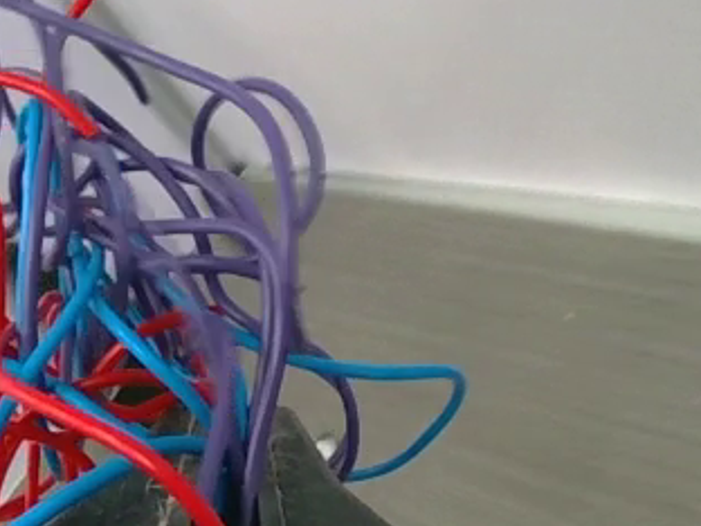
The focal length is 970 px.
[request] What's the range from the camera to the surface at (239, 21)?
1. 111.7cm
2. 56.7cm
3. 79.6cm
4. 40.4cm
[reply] 3
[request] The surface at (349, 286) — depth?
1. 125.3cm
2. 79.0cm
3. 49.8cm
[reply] 2
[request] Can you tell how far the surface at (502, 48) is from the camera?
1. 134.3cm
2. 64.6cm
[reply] 2
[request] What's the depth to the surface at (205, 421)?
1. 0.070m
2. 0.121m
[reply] 2
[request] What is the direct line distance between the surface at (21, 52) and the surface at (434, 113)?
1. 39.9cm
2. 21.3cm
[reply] 1
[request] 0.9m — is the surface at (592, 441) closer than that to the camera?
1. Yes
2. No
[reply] 1
